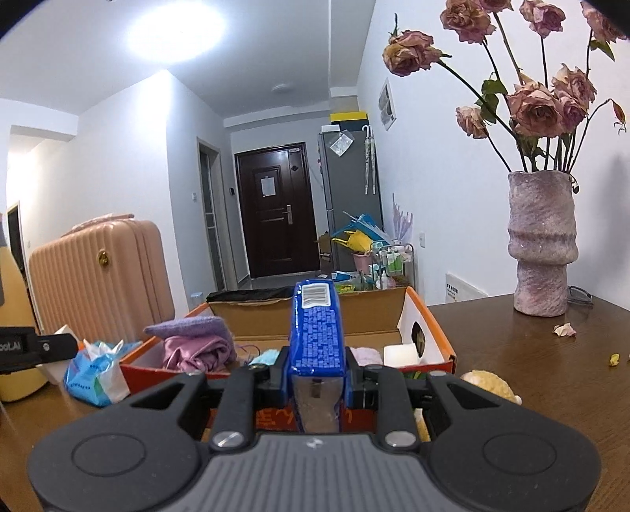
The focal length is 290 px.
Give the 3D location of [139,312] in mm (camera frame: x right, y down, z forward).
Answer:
(-288, 46, 415)

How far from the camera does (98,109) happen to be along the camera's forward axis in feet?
6.975

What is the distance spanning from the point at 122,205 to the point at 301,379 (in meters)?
3.082

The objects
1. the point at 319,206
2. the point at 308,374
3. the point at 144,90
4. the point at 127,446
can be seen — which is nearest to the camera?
the point at 127,446

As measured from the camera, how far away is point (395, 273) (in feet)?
6.067

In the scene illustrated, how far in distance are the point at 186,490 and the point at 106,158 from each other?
11.061 feet

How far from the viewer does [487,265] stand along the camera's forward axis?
955 millimetres

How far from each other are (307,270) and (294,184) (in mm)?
1406

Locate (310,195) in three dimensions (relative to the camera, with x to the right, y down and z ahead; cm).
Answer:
(-9.3, -139.6, 446.8)

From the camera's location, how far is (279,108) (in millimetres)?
3882

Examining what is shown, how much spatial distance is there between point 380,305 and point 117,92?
11.513 feet

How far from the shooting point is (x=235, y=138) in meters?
4.200

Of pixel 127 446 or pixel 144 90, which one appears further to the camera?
pixel 144 90

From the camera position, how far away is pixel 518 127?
0.828 feet

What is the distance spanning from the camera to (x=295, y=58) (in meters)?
2.461

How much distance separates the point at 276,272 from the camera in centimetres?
478.8

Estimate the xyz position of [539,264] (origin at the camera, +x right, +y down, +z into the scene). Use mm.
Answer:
(353, -32, 365)

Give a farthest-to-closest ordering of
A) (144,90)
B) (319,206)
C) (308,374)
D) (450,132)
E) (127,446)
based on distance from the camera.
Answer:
1. (319,206)
2. (144,90)
3. (450,132)
4. (308,374)
5. (127,446)

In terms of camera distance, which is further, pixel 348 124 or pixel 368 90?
pixel 348 124

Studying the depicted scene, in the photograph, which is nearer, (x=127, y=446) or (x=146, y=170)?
(x=127, y=446)

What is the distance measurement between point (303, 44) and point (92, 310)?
3.013m

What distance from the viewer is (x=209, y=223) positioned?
3.502m

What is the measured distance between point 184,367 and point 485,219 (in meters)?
1.046
